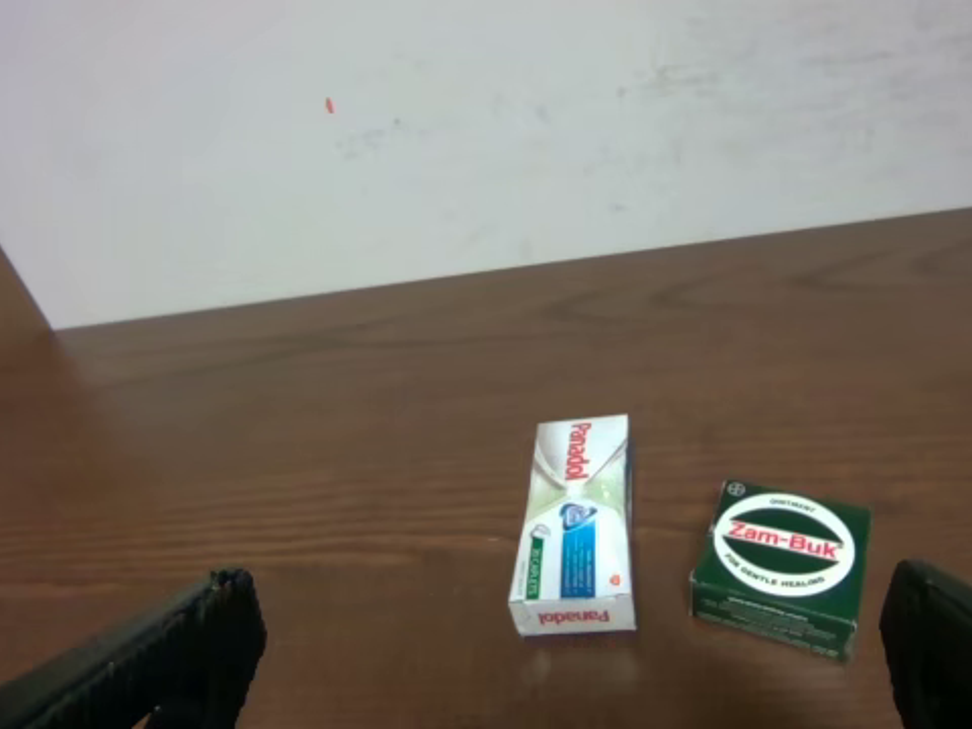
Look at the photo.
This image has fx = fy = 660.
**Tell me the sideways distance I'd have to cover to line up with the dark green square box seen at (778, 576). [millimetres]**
Right: 89 millimetres.

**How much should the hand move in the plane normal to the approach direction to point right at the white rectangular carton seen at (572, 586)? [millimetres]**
Right: 8 millimetres; down: 127 millimetres.

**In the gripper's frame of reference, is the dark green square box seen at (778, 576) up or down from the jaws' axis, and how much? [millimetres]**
Down: 116 millimetres.

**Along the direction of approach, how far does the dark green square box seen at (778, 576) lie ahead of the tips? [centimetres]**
12.6 centimetres.

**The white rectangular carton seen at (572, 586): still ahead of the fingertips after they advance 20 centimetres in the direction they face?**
No.

